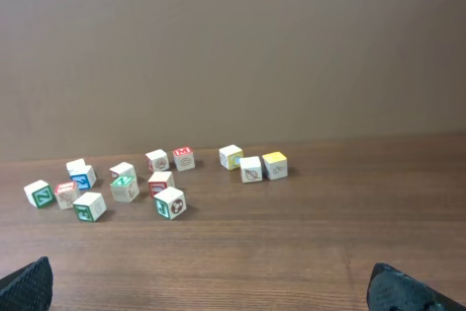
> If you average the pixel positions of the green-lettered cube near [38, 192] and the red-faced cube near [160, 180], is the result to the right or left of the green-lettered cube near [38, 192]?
right
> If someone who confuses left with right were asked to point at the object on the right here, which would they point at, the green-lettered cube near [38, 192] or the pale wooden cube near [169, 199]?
the green-lettered cube
